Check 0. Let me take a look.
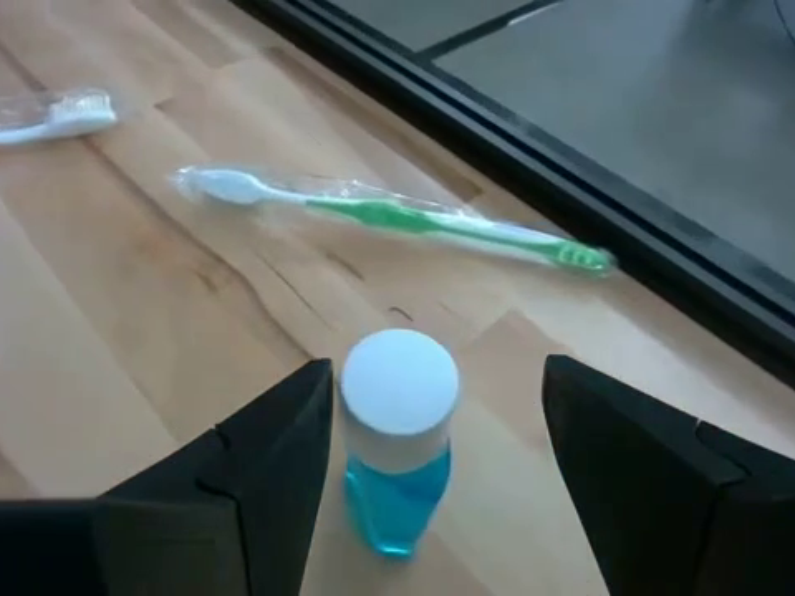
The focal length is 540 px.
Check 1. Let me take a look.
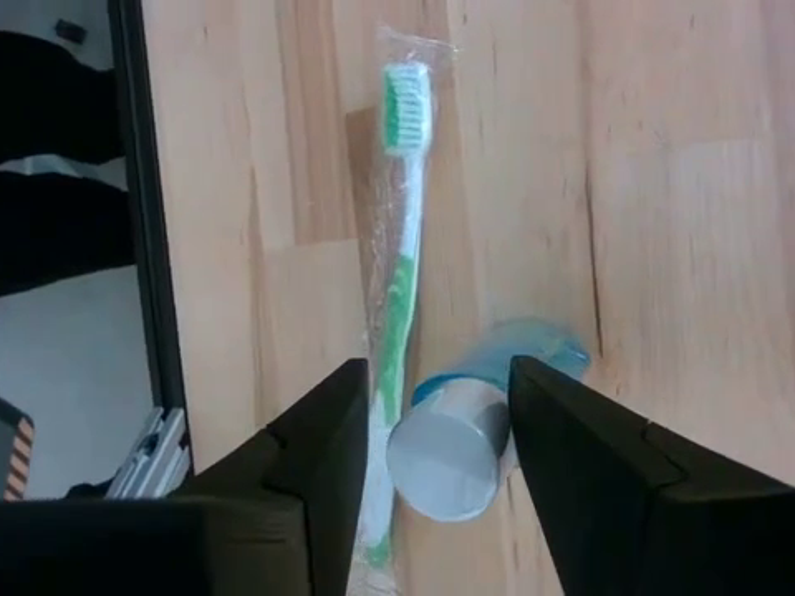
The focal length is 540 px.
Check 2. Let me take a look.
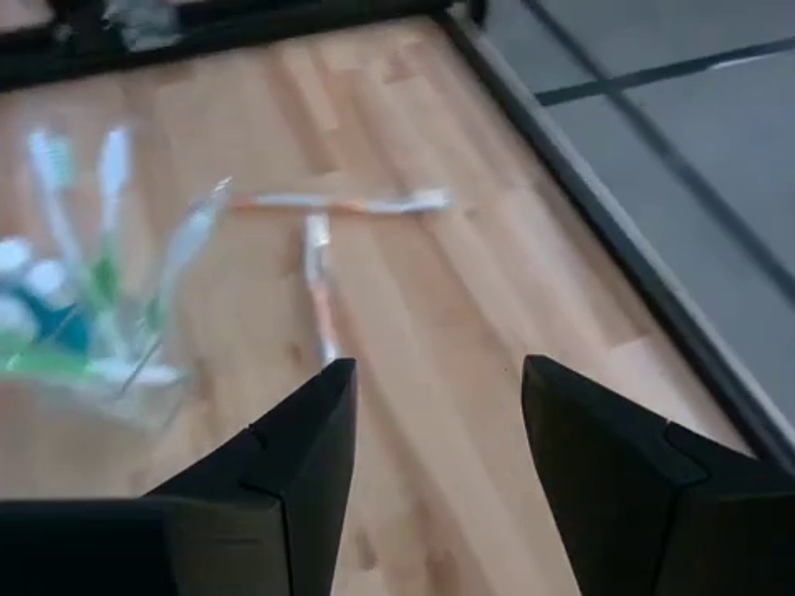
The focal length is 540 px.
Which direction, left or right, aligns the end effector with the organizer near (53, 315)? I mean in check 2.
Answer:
My answer: left.
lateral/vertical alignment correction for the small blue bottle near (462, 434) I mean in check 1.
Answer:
About 0.2 centimeters to the right and 0.4 centimeters down.
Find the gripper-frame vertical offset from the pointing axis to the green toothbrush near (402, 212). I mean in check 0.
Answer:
Should be 0.7 centimeters up.
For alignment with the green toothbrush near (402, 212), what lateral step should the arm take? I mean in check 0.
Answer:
Estimate: 0.9 centimeters to the left.
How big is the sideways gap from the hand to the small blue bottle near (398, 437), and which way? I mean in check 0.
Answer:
1.0 centimeters to the left.
